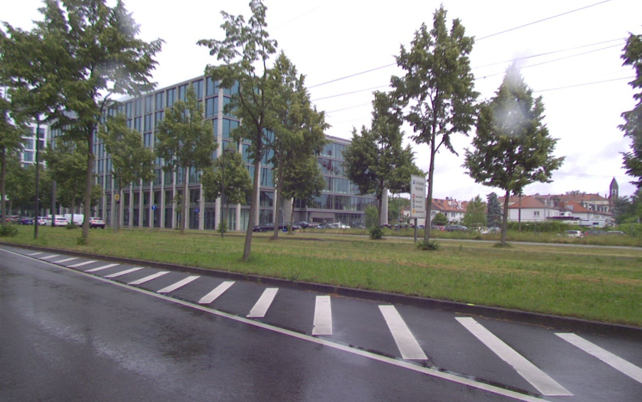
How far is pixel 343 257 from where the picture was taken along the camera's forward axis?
13964mm

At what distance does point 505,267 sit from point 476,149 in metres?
20.4

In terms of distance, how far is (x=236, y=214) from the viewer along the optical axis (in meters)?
70.0

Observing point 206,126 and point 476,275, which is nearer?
point 476,275

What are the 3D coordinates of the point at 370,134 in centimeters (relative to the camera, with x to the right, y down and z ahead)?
(403, -520, 3457)

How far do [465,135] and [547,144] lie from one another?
11336 mm

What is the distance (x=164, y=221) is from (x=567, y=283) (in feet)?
250

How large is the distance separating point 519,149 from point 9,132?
3157cm

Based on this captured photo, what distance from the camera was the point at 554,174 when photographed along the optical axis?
2835cm

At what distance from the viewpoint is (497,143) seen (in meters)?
30.4

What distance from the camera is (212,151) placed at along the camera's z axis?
108 ft

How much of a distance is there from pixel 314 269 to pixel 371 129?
27.9 metres

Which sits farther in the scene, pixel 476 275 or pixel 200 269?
pixel 200 269

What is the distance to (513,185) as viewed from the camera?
27161 millimetres

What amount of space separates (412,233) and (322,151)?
19810 mm

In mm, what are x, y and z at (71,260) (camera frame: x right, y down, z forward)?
(-7641, 1774, 13199)

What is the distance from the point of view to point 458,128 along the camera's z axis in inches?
797

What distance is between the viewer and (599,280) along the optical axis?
9.24 metres

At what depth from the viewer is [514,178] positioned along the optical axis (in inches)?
1107

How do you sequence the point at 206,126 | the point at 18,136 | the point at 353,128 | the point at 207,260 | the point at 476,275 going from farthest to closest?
the point at 353,128
the point at 206,126
the point at 18,136
the point at 207,260
the point at 476,275

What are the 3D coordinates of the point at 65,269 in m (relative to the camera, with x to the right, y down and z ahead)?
(-6.59, 1.72, 11.11)

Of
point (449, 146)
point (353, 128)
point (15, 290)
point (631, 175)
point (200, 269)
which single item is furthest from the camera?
point (353, 128)
